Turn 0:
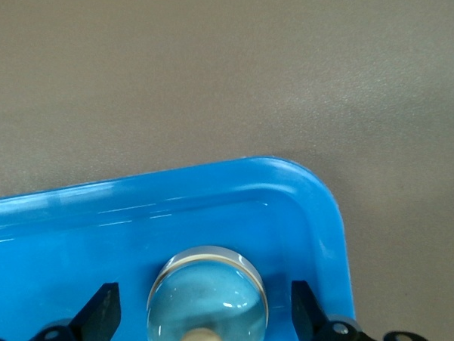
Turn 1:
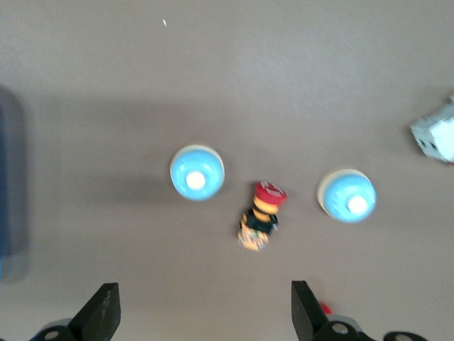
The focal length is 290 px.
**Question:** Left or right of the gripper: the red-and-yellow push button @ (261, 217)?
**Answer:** right

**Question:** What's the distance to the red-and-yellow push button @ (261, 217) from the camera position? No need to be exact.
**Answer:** 35 centimetres

